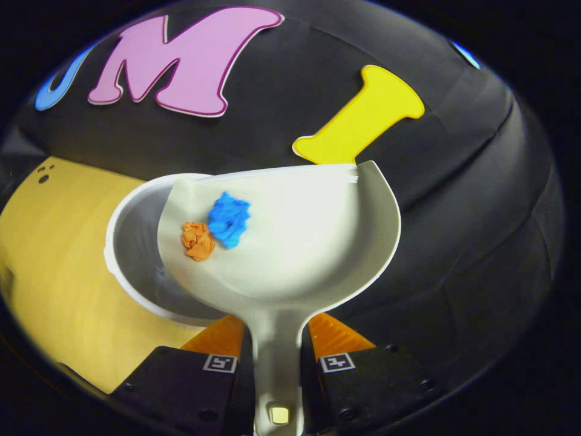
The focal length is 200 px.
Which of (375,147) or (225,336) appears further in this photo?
(375,147)

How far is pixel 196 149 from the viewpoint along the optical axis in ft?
1.21

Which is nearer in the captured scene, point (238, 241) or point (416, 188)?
point (238, 241)

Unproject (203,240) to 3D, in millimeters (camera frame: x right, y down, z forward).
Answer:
(-74, 22, 152)

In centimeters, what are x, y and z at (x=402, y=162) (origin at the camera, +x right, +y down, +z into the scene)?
(27.5, -15.2, 39.6)

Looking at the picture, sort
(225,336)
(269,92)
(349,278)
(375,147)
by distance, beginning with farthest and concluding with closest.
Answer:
(375,147) > (269,92) > (349,278) > (225,336)

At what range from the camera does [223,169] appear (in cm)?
42.9

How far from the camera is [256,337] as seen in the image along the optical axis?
0.09m

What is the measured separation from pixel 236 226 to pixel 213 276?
5.2 centimetres

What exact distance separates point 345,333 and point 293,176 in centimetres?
14.6

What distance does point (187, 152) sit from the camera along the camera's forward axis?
372 millimetres

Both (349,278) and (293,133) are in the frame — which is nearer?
(349,278)

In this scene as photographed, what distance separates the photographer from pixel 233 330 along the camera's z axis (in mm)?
90

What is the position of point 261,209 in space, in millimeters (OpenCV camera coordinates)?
(-24, -9, 163)

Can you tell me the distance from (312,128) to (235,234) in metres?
0.30

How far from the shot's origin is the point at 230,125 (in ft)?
1.07

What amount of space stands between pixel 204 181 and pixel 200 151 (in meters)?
0.27

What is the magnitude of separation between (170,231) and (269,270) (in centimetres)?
9.1

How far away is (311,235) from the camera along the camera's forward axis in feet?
0.51

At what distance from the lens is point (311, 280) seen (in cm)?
14.1

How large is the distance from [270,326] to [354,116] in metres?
0.39

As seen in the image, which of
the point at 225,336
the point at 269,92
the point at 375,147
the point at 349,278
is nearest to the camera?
the point at 225,336

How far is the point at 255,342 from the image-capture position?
8.1 centimetres
